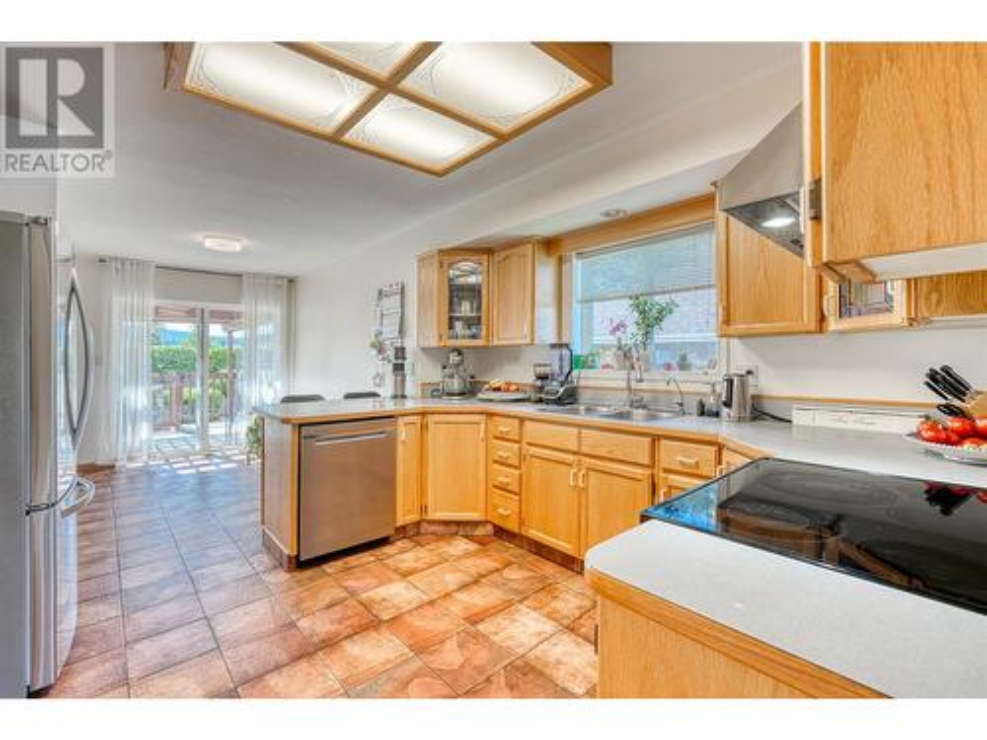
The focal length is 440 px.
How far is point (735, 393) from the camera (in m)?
2.178
